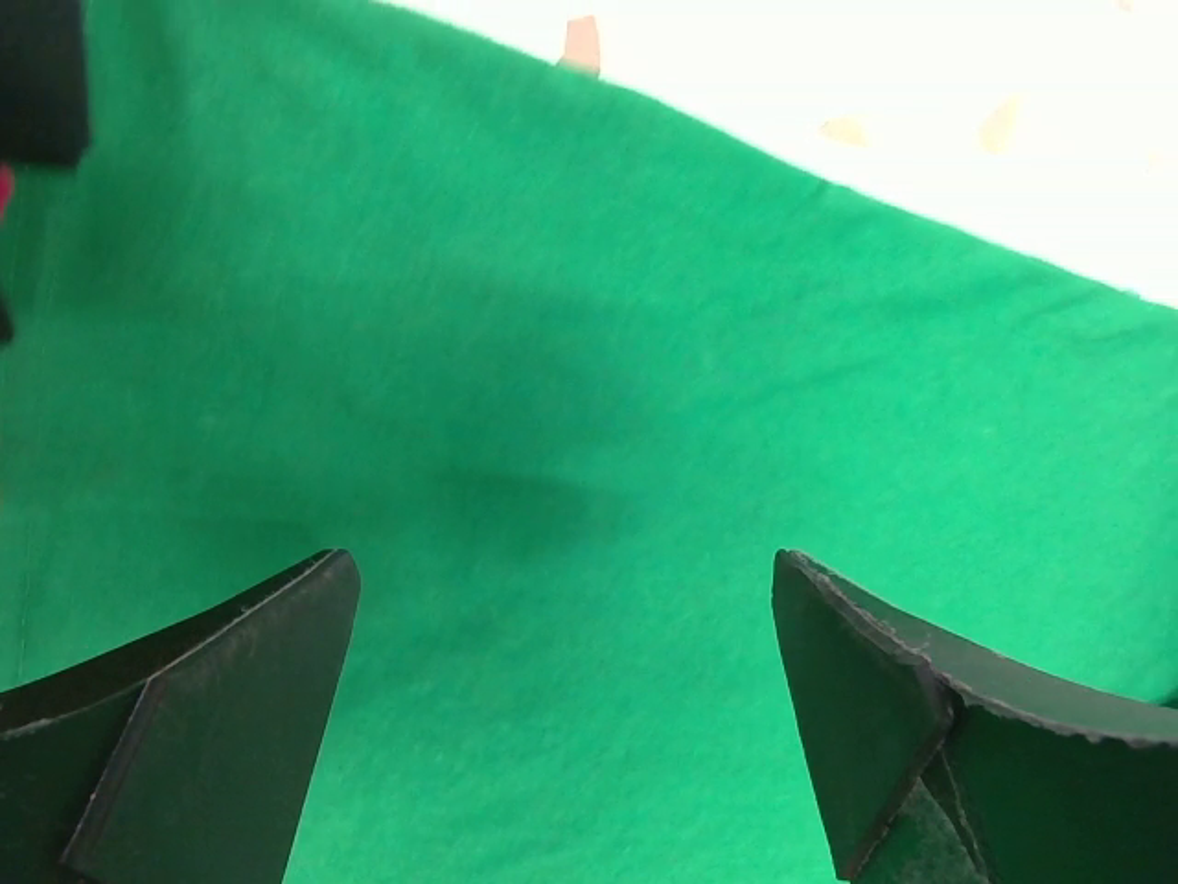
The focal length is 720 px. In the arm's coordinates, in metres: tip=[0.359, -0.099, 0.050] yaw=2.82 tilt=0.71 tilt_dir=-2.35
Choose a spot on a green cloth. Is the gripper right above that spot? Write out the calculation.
Green cloth: pixel (394, 290)
Spot straight below the gripper: (511, 510)
Offset right in the picture ≈ -0.026 m
Offset up in the picture ≈ 0.055 m
Picture right, in the arm's axes = (cos(yaw), sin(yaw)) = (cos(2.82), sin(2.82)) = (-0.949, 0.316)
Picture up, in the arm's axes = (-sin(yaw), cos(yaw)) = (-0.316, -0.949)
Move = offset right × picture right + offset up × picture up = -0.026 × (-0.949, 0.316) + 0.055 × (-0.316, -0.949) = (0.007, -0.060) m
Goal = tip + move = (0.359, -0.099) + (0.007, -0.060) = (0.366, -0.159) m
Length of the move = √(0.007² + (-0.060)²) = 0.060 m
Lined up (within 0.02 m)? 0.060 ≥ 0.02, so no
